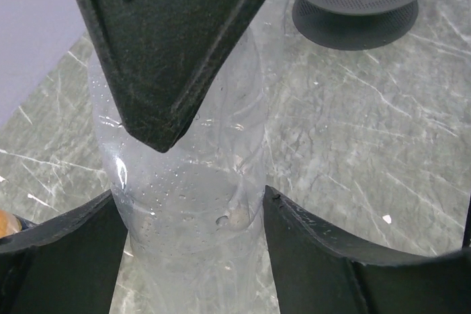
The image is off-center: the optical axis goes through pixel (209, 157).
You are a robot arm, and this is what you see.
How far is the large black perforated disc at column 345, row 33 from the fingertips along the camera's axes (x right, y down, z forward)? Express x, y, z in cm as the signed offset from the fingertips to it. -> 22.6, -21.9, 31.6
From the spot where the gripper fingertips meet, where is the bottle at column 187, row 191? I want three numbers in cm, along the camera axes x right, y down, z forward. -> -0.4, -0.2, -1.7
